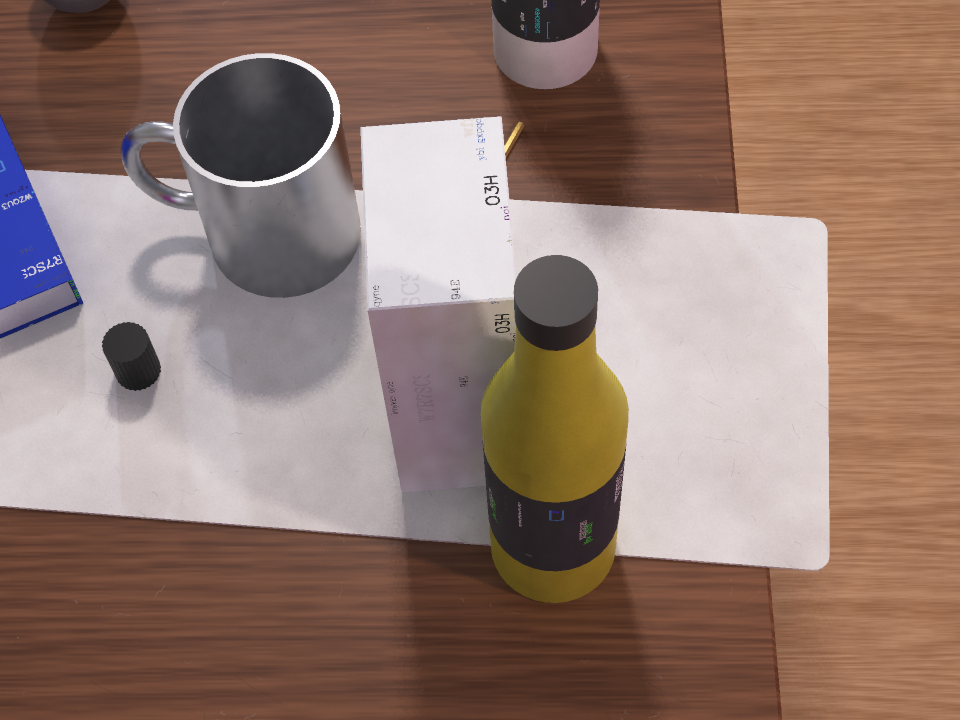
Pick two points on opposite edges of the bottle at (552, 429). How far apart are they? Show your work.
Actual size ~ 5.8 cm
Endpoints: (482, 429), (627, 429)
Size in the image = 627 - 482 = 145 px
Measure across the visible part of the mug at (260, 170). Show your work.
Actual size ~ 12.6 cm
Endpoints: (192, 82), (340, 272)
Size in the image = sqrt((340 - 192)**2 + (272 - 82)**2) = 241 px
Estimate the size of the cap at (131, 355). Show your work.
Actual size ~ 3.6 cm
Endpoints: (117, 324), (146, 387)
Size in the image = sqrt((146 - 117)**2 + (387 - 324)**2) = 69 px
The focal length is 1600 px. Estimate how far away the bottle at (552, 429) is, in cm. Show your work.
Distance = focal length * actual size / size in the image = 1600 * 5.8 / 145 = 64.0 cm
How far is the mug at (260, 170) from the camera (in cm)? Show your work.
Distance = focal length * actual size / size in the image = 1600 * 12.6 / 241 = 83.7 cm
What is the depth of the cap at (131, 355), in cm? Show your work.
Distance = focal length * actual size / size in the image = 1600 * 3.6 / 69 = 83.5 cm
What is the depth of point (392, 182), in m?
0.66
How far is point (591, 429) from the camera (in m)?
0.62
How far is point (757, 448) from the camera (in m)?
0.79
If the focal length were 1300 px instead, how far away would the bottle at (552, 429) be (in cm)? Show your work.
Distance = focal length * actual size / size in the image = 1300 * 5.8 / 145 = 52.0 cm
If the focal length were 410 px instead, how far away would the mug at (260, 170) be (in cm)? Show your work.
Distance = focal length * actual size / size in the image = 410 * 12.6 / 241 = 21.4 cm
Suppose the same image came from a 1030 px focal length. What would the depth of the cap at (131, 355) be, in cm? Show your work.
Distance = focal length * actual size / size in the image = 1030 * 3.6 / 69 = 53.7 cm
